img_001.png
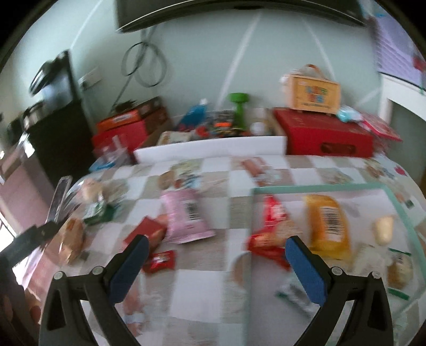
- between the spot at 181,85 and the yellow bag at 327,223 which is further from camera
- The spot at 181,85.
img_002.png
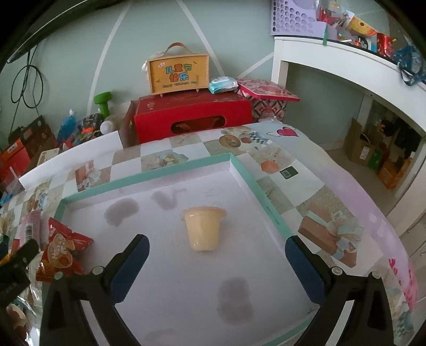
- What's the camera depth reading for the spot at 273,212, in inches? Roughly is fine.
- 7 inches.
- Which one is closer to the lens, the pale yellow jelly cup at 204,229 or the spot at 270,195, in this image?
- The pale yellow jelly cup at 204,229.
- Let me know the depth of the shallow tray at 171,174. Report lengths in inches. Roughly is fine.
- 9 inches.
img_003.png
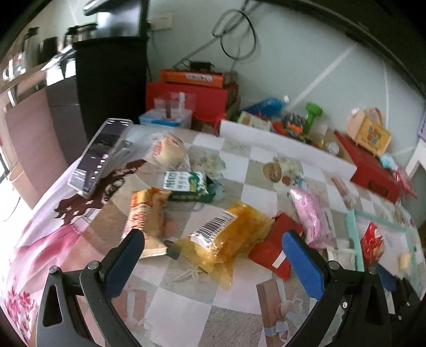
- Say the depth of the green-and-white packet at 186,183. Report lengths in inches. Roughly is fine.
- 9 inches.
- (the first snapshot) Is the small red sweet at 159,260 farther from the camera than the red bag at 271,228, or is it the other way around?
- The small red sweet.
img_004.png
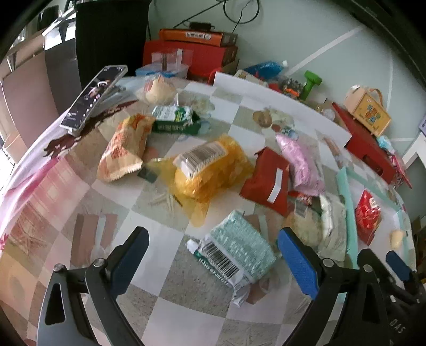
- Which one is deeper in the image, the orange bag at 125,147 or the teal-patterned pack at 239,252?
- The orange bag.
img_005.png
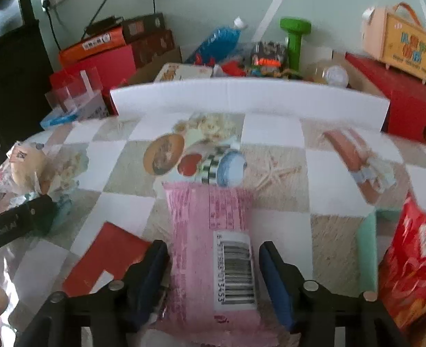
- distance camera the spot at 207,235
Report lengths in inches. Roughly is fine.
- 4 inches.
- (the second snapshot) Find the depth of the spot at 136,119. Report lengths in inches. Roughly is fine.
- 14 inches.
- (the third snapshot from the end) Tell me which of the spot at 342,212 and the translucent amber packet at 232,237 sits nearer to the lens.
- The translucent amber packet at 232,237.
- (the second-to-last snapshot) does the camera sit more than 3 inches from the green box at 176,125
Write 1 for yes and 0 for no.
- 1
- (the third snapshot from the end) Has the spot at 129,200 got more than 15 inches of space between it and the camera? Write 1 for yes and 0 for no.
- 0
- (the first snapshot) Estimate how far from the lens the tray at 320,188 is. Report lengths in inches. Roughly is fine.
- 9 inches.
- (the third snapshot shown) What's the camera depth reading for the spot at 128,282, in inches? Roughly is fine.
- 6 inches.
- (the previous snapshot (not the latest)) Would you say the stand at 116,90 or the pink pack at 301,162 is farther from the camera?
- The stand.
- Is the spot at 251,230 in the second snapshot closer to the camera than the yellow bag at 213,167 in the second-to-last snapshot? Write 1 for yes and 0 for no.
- 0
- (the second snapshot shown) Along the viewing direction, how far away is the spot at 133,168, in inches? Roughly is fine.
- 10 inches.
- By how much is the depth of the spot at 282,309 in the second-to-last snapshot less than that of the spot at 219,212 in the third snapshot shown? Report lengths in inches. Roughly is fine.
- 5 inches.
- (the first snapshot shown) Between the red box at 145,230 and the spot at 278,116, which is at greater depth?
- The spot at 278,116.
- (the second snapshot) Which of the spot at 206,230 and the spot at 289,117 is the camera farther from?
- The spot at 289,117.
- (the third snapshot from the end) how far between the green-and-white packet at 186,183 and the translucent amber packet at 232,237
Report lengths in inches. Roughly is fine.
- 4 inches.
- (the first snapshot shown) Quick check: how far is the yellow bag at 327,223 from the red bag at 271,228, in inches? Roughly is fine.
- 3 inches.
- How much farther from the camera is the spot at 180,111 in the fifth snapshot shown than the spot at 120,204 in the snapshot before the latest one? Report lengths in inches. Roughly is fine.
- 4 inches.
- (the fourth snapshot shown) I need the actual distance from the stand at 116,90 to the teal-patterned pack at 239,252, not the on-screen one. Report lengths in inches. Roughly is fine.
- 15 inches.
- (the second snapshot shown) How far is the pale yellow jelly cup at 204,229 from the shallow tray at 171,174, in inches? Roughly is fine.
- 4 inches.
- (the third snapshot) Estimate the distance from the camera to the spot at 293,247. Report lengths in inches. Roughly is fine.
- 3 inches.
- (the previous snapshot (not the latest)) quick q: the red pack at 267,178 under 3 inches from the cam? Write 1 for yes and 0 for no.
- 0
